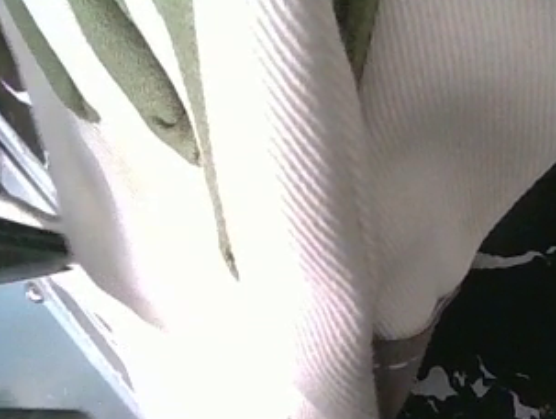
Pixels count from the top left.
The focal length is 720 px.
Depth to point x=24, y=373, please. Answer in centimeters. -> 44
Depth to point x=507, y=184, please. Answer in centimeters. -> 9
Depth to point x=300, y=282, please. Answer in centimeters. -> 8
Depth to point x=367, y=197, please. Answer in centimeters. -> 8
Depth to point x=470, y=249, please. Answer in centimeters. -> 10
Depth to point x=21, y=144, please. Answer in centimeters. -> 24
